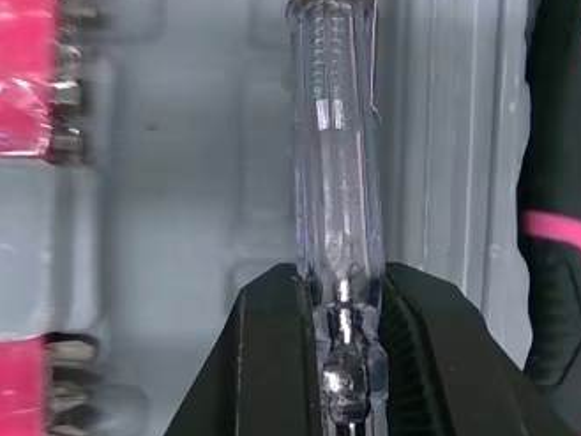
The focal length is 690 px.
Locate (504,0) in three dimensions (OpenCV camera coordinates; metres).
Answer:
(0.036, -0.037, 0.118)

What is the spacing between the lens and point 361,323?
0.091 m

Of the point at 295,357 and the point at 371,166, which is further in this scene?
the point at 371,166

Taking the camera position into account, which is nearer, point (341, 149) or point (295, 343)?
point (295, 343)

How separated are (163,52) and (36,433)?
71 mm

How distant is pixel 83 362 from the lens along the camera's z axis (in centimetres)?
12.5

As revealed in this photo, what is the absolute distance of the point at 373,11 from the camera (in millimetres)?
117

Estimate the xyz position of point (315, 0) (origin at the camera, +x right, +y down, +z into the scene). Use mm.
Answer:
(4, -33, 107)

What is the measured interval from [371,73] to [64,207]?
57 mm

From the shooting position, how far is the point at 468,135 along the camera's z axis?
118 millimetres

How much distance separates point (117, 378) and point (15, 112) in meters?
0.050

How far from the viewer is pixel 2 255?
0.379 feet

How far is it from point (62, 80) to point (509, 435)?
0.091 metres

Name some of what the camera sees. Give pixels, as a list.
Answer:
- clear tester screwdriver [325,108]

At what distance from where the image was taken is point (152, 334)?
0.127m

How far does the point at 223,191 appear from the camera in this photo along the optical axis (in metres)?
0.126

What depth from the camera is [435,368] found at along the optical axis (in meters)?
0.072
